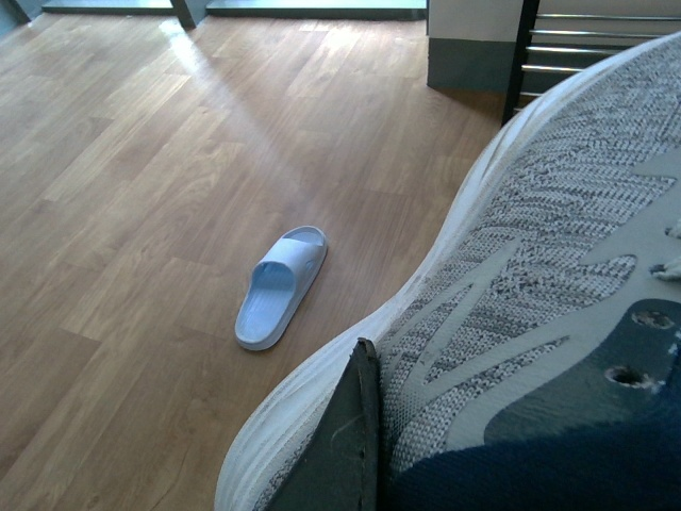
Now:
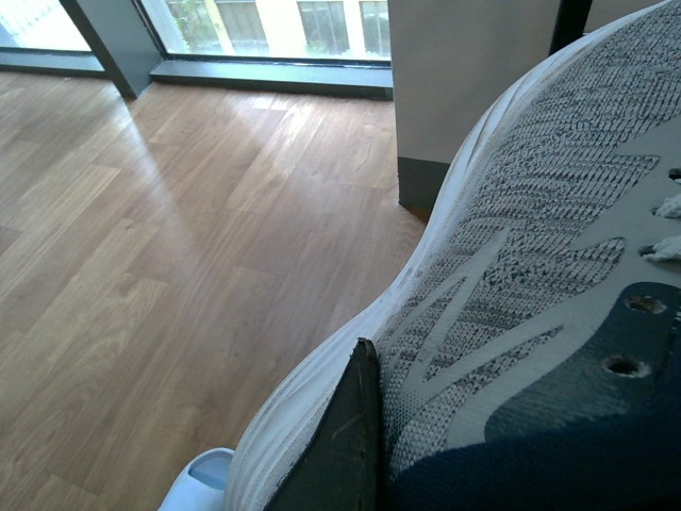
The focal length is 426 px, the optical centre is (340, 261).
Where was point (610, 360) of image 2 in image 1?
on the gripper
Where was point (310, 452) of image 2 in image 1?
on the gripper
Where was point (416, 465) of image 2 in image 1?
on the gripper
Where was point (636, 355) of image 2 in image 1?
on the gripper
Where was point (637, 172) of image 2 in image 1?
moved
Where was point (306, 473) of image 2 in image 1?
on the gripper
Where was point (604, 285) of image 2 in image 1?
moved
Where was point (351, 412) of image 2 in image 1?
on the gripper
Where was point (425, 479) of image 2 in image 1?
on the gripper
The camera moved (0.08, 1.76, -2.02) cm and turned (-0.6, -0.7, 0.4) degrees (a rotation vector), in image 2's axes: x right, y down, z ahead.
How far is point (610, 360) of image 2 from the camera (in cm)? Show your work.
In image 1: it moves with the camera, so can't triangulate
Estimated depth ≈ 6.1 cm
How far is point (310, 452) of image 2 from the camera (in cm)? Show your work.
In image 1: it moves with the camera, so can't triangulate
Estimated depth ≈ 6.5 cm
